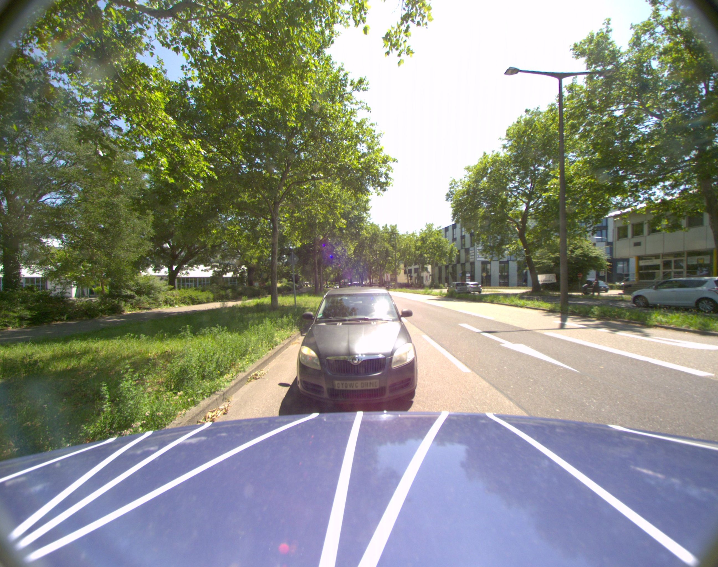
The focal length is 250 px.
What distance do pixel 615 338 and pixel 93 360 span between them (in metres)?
12.7

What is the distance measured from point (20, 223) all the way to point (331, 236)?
1069 inches

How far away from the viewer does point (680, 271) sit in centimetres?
2186

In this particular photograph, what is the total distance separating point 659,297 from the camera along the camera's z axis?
475 inches

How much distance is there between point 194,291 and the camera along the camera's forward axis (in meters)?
20.2

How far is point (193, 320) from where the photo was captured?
1048 cm

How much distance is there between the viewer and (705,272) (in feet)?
71.9

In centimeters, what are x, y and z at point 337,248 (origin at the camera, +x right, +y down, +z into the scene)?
(-336, -557, 3684)

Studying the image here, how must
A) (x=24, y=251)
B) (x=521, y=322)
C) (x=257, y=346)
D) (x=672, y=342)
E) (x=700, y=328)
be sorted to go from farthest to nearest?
1. (x=24, y=251)
2. (x=521, y=322)
3. (x=700, y=328)
4. (x=672, y=342)
5. (x=257, y=346)

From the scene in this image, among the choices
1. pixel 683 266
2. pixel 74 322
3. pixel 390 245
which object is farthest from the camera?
pixel 390 245

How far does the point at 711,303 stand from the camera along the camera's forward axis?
10.3m

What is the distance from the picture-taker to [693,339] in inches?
264

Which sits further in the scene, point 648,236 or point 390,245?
point 390,245

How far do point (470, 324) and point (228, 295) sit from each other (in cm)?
2174

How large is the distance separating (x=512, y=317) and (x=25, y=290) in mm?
22945

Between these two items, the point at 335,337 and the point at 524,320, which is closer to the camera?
the point at 335,337

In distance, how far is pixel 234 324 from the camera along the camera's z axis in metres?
9.25

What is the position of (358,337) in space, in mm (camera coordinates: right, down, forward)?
(-24, 716, 3537)

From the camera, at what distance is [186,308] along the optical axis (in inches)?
672

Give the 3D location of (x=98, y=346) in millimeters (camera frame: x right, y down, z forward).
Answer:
(-6470, 1487, 6234)

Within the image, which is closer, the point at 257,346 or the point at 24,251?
the point at 257,346

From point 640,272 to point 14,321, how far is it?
45.4 meters

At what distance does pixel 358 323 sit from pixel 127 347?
5.13 meters
